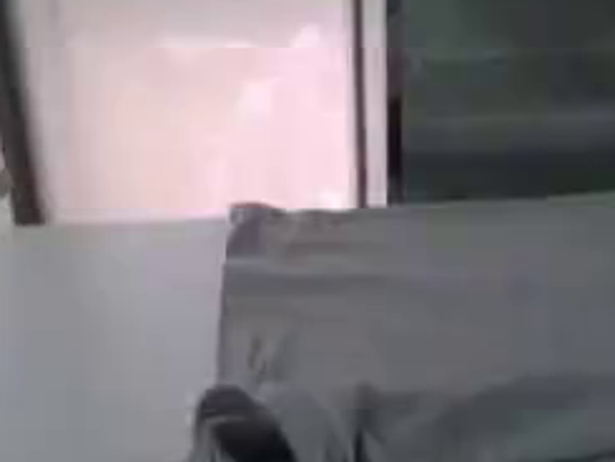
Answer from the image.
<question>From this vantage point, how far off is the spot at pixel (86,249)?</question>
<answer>19.6 inches.</answer>
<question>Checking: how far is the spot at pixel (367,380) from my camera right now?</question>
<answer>I'd say 12.7 inches.</answer>
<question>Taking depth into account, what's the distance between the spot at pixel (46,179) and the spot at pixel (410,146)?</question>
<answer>I get 37.1 inches.</answer>
